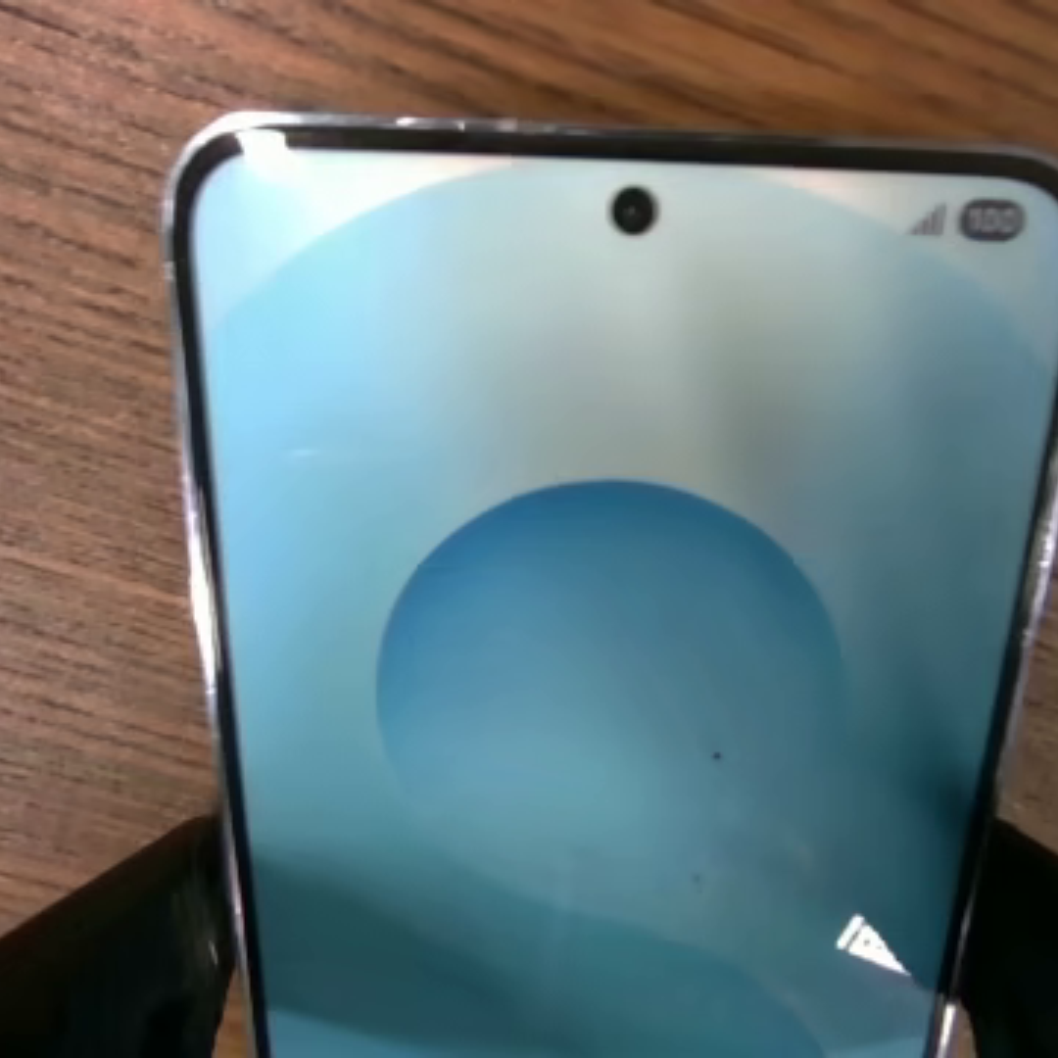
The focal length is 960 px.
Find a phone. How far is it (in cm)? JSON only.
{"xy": [636, 383], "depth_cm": 7.4}
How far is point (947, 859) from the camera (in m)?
0.088
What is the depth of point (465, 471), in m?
0.076
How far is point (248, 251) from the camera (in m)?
0.071
